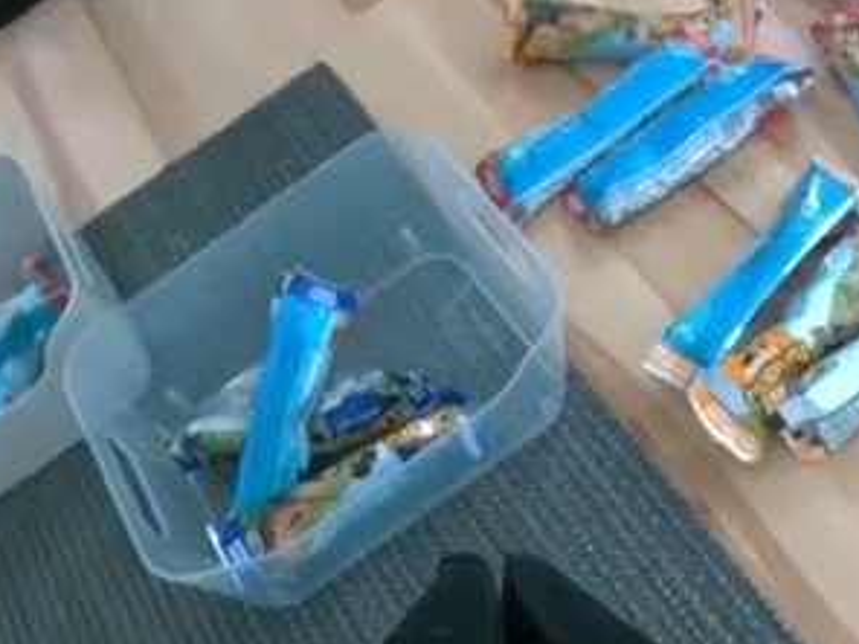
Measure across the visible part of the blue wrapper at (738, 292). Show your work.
Actual size: about 12.1 cm
Edges: (664, 378), (840, 177)
Apparent size = sqrt((840 - 664)^2 + (378 - 177)^2) = 267 px
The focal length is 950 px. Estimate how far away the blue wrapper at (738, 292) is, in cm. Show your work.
Distance from the camera = focal length * actual size / apparent size = 950 * 12.1 / 267 = 43.1 cm
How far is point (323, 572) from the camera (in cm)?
41.8
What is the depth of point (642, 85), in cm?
46.3
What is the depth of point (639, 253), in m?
0.455
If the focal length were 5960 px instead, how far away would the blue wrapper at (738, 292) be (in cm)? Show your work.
Distance from the camera = focal length * actual size / apparent size = 5960 * 12.1 / 267 = 270.1 cm
